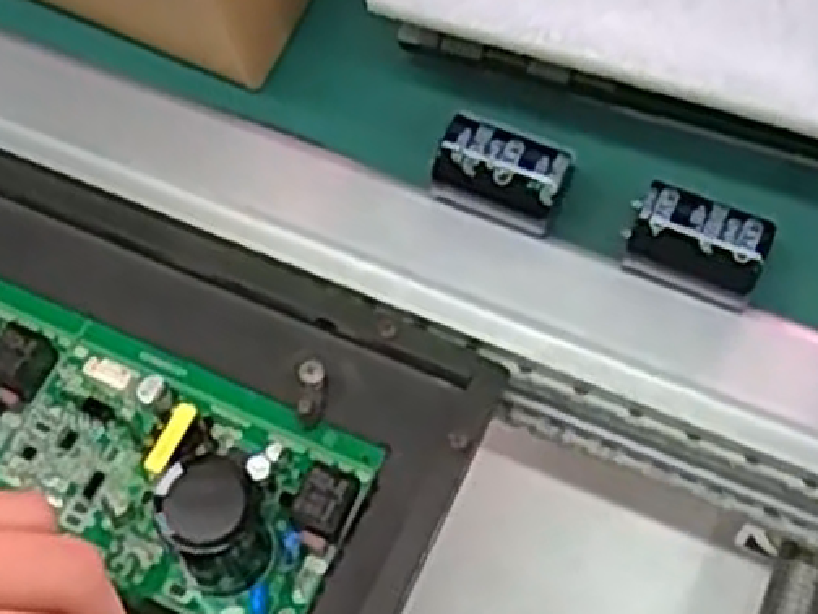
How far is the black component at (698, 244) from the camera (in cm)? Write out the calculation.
Opposite edges: (630, 222), (763, 269)
Real span ≈ 4.5 cm
Span in pixels = √((763 − 630)² + (269 − 222)²) = 141 px
Focal length ≈ 1280 px
Depth = focal length × real span / span in pixels = 1280 × 4.5 / 141 = 40.9 cm
